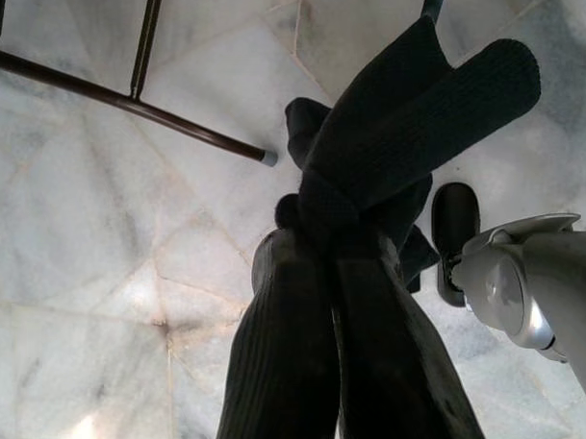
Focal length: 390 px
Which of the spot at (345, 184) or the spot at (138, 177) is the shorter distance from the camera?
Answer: the spot at (345, 184)
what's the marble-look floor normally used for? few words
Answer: walking or standing on
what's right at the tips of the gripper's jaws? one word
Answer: fabric
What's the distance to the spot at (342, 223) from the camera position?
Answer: approximately 82 millimeters
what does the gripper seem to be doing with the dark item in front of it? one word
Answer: holding
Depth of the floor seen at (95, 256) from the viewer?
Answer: approximately 765 millimeters
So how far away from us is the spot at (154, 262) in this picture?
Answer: approximately 732 millimeters
